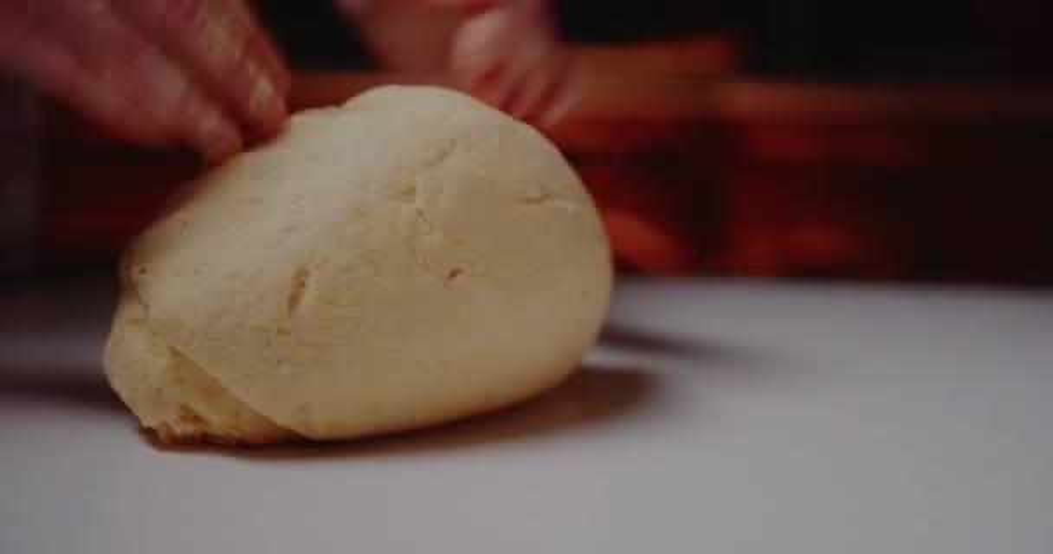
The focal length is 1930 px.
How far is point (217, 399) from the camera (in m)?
0.708
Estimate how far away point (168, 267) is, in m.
0.714
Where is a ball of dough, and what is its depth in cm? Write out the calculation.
Location: (361, 277)
Edges: (108, 347), (596, 212)
Size in the image = √((596 - 108)² + (347 - 212)²) = 506 px
Physical size ≈ 19.0 cm
Distance = focal length × physical size / size in the image = 1930 × 19.0 / 506 = 72.5 cm
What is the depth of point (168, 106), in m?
0.717
